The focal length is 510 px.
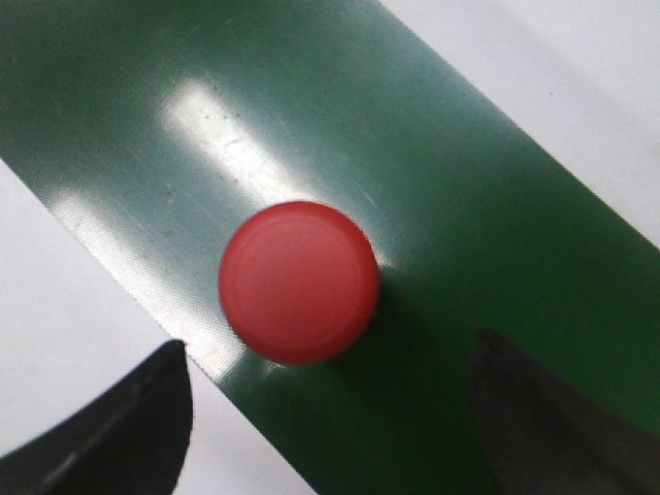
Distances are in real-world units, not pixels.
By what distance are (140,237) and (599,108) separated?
232mm

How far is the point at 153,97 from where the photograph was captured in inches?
7.88

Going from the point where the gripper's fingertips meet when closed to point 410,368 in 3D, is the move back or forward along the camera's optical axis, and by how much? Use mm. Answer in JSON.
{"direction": "forward", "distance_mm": 68}

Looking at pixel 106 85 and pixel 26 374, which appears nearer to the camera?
pixel 106 85

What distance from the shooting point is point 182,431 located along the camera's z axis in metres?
0.11

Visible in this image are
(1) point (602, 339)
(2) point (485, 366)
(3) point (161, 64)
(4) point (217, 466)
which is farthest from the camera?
(4) point (217, 466)

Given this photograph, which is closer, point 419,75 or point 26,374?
point 419,75

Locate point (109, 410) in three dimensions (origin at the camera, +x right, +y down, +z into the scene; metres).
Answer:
(-0.035, 0.028, 0.083)

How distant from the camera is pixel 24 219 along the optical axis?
0.897 feet

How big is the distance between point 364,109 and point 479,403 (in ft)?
0.40

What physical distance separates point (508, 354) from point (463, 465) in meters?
0.10

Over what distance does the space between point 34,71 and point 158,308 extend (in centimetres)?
10.8

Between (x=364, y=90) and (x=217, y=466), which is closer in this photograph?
(x=364, y=90)

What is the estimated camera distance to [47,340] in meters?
0.27

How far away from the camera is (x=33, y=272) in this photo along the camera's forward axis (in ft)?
0.89

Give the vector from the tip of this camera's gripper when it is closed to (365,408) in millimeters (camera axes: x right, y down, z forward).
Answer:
(11, 31, 68)

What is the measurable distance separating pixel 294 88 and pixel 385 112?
0.04m

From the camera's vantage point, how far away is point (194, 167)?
196 millimetres

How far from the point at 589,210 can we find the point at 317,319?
0.422ft

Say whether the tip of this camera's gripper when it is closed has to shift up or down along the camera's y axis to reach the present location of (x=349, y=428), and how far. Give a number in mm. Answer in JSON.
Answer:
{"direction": "down", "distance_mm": 38}

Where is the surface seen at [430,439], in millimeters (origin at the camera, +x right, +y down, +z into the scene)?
(37, 73, 182)

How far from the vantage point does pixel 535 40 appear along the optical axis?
27.0 centimetres

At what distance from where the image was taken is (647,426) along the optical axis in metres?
0.18

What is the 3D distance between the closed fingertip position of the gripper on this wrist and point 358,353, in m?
0.07

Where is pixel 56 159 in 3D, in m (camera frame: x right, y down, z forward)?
(-0.105, -0.030, 0.200)

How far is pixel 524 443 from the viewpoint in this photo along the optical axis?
0.293 ft

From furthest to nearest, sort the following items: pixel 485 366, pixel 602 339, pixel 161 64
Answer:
1. pixel 161 64
2. pixel 602 339
3. pixel 485 366
